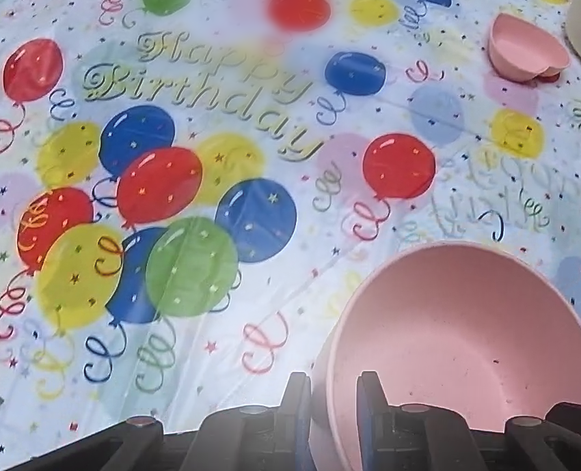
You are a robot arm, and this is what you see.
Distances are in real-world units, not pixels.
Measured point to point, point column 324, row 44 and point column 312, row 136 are 3.2 inches apart.
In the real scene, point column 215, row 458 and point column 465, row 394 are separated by 5.4 inches, point to point.
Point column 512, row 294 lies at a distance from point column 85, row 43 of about 11.2 inches.
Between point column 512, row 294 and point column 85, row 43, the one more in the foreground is point column 512, row 294.
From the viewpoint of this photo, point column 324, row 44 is 12.8 inches away.
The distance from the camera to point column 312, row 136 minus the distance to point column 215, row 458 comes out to 8.2 inches.
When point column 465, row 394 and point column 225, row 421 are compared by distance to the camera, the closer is point column 225, row 421.
